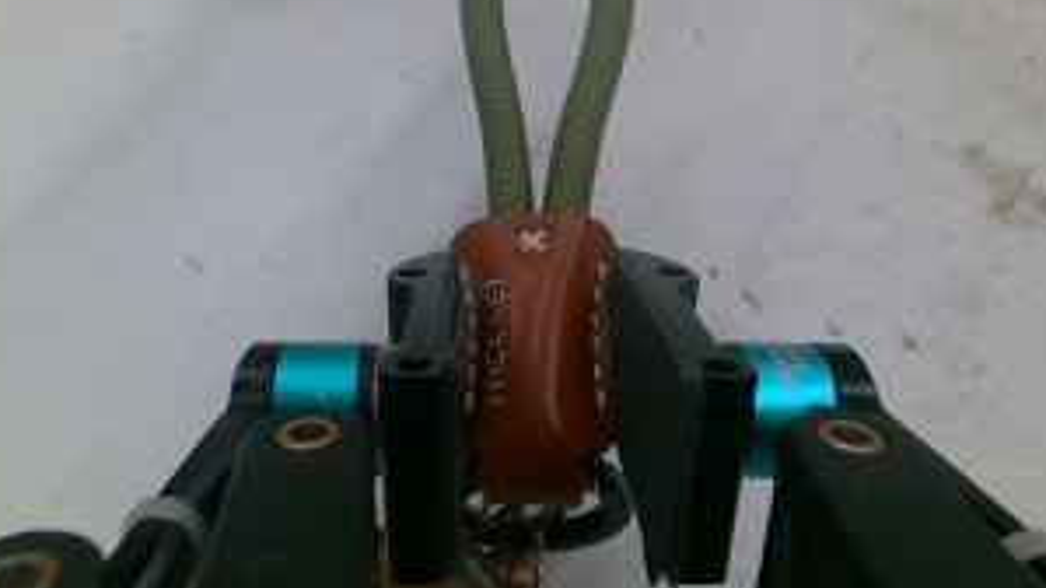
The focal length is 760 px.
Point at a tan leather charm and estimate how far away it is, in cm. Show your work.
Position in the image: (536, 257)
Edges: (533, 215), (533, 502)
Span in the image = 502 - 215 = 287 px
Real span ≈ 3.8 cm
Distance = focal length * real span / span in the image = 760 * 3.8 / 287 = 10.1 cm
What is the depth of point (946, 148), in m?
0.16
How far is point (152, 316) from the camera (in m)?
0.16
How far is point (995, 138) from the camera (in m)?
0.16
